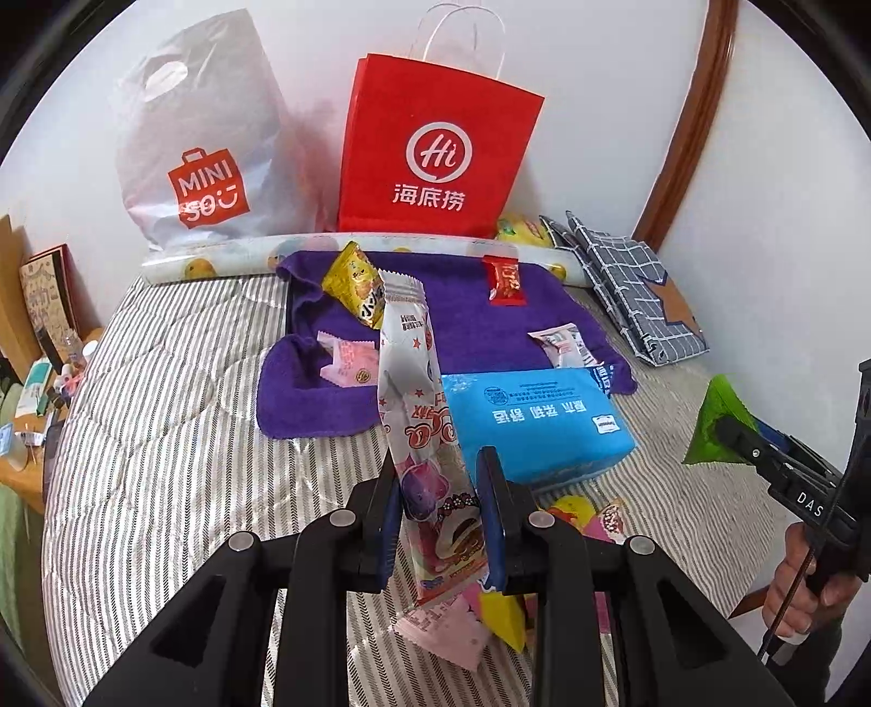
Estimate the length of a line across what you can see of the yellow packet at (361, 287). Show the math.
Actual span ≈ 4.7 cm
Opposite edges: (345, 307), (376, 270)
Apparent span = √((376 − 345)² + (307 − 270)²) = 48 px
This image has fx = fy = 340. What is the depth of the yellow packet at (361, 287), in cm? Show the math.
Depth = focal length × actual span / apparent span = 340 × 4.7 / 48 = 33.3 cm
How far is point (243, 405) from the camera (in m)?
0.231
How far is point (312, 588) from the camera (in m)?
0.052
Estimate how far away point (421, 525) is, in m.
0.097
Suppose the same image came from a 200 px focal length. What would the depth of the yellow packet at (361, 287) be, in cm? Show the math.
Depth = focal length × actual span / apparent span = 200 × 4.7 / 48 = 19.6 cm
